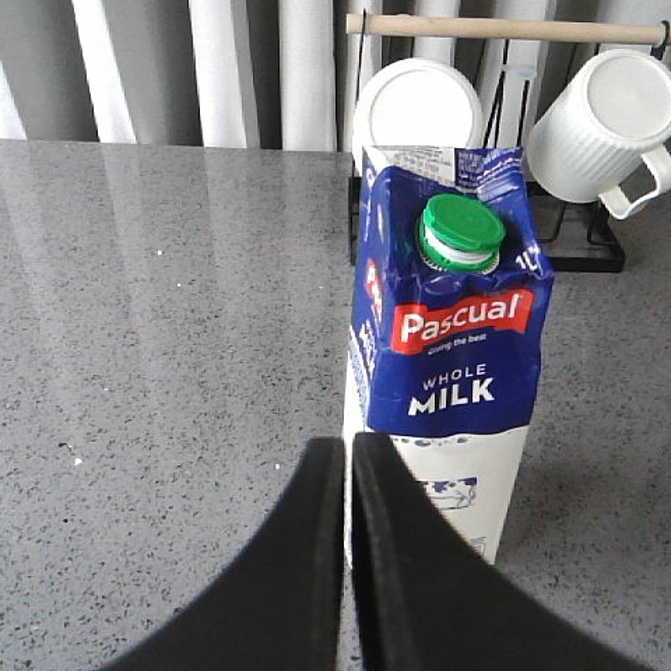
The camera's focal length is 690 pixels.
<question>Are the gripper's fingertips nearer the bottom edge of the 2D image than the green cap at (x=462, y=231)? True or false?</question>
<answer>true</answer>
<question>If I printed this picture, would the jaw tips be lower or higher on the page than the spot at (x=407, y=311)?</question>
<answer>lower</answer>
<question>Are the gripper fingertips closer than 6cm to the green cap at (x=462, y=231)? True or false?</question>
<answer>false</answer>
